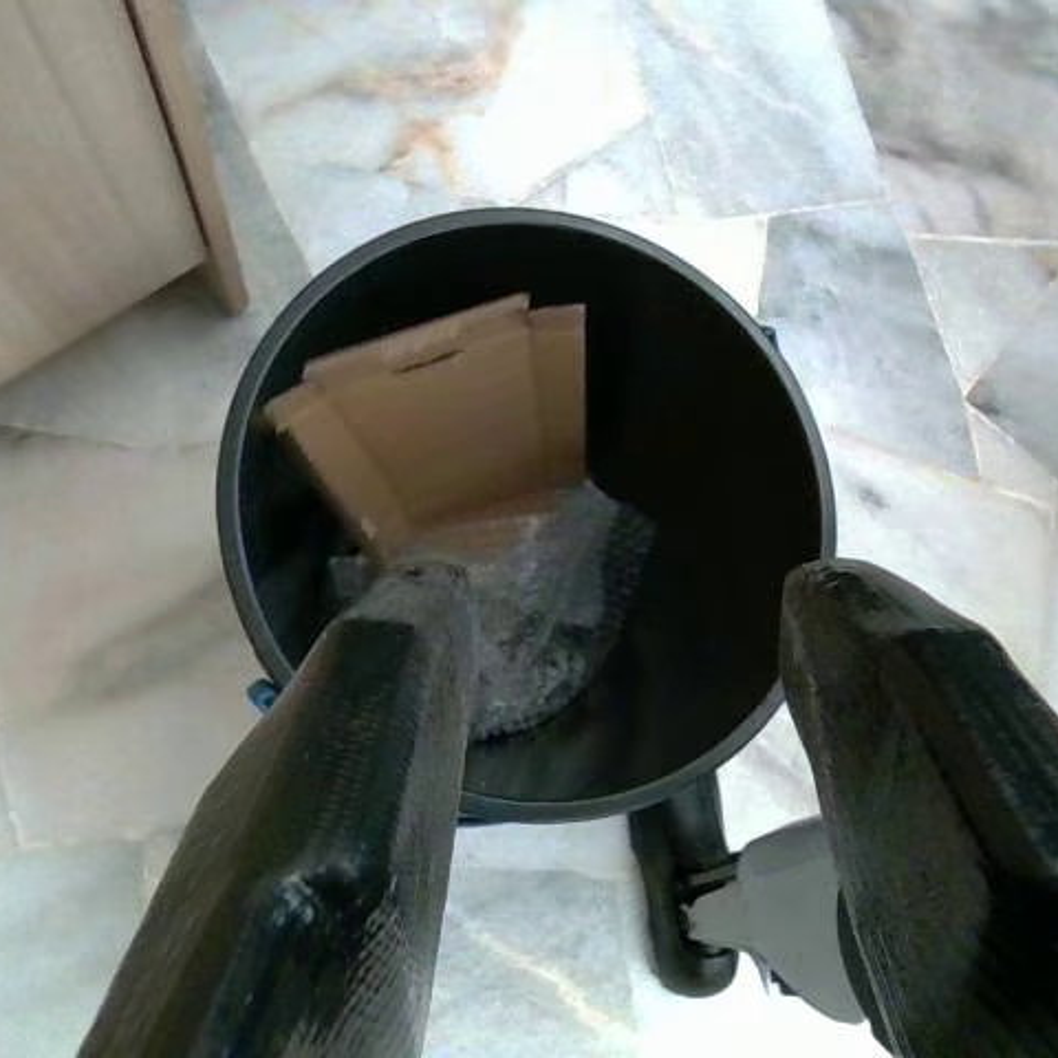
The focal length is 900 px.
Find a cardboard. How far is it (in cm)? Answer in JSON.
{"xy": [446, 424], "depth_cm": 49.5}
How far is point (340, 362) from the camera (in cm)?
40.9
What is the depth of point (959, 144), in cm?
86.1
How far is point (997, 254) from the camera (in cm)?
83.8
